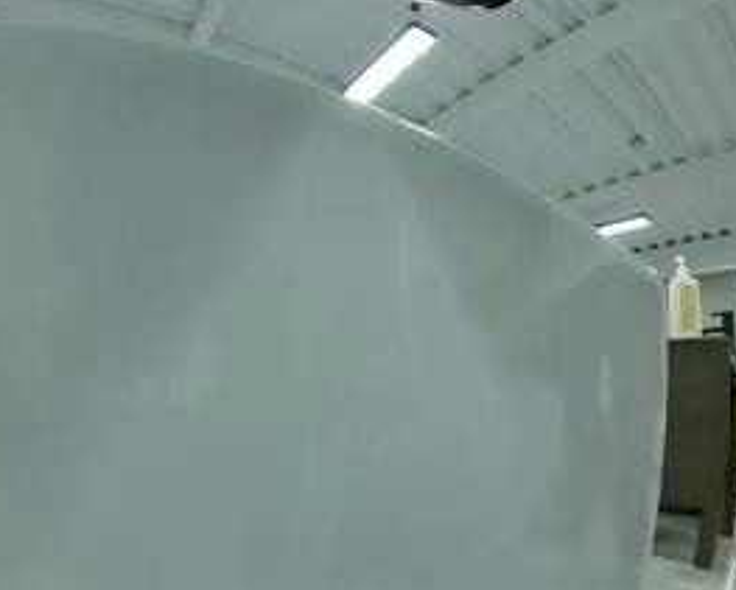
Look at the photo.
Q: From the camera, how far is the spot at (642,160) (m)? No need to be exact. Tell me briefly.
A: Depth: 3.9 meters.
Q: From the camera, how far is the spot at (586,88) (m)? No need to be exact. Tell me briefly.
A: Depth: 3.2 meters.
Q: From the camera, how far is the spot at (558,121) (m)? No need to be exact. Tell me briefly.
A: Depth: 3.6 meters.
